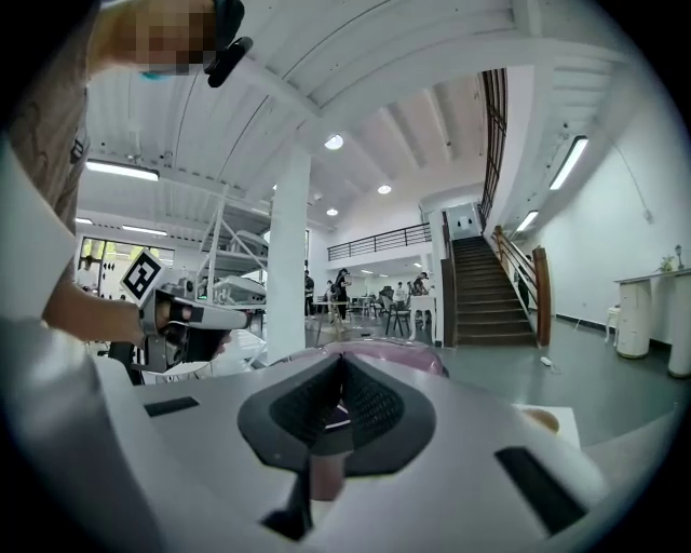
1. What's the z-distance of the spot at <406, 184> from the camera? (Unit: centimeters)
678 cm.
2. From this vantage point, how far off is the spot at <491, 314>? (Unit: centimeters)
213 cm.
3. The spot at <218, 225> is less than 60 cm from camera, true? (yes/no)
No.
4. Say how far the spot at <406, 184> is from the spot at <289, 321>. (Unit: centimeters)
792 cm.
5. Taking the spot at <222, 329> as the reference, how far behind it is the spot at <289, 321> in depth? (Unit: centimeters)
108 cm.
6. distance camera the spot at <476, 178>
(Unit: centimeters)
477 cm.
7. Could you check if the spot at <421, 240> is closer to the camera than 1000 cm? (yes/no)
Yes.
